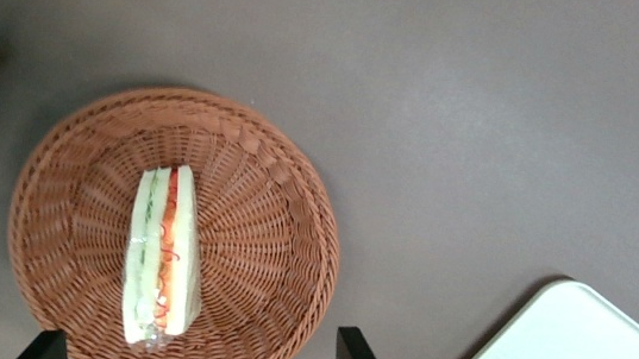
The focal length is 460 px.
You're trying to reach the sandwich seen at (162,249). Move left or right? Answer: Left.
Is the gripper going to be short of the sandwich seen at (162,249) even after moving 9.4 centimetres in the direction it points? Answer yes or no. Answer: Yes.
